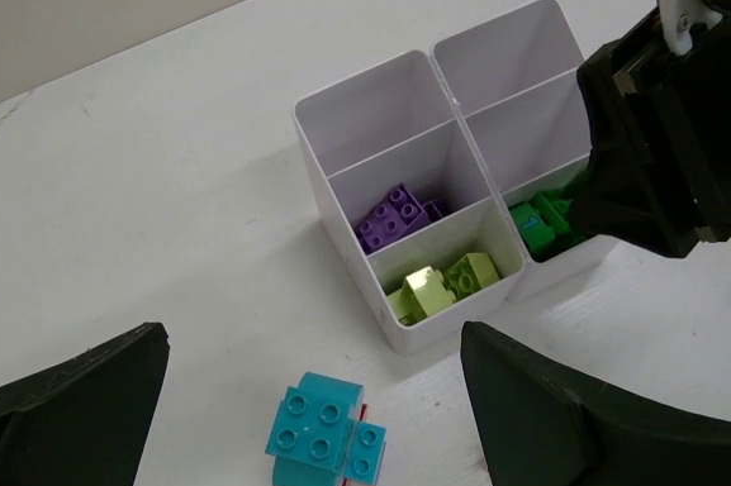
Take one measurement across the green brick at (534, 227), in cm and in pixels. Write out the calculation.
True size ≈ 3.5 cm
Opposite edges: (521, 204), (546, 249)
Apparent size = √((546 − 521)² + (249 − 204)²) = 51 px
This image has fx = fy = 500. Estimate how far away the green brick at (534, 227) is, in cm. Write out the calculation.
Distance = focal length × true size / apparent size = 500 × 3.5 / 51 = 34.3 cm
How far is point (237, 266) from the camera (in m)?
0.415
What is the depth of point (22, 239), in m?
0.447
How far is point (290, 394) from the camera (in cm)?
23.5
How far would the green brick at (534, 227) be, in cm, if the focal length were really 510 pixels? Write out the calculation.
Distance = focal length × true size / apparent size = 510 × 3.5 / 51 = 35.0 cm
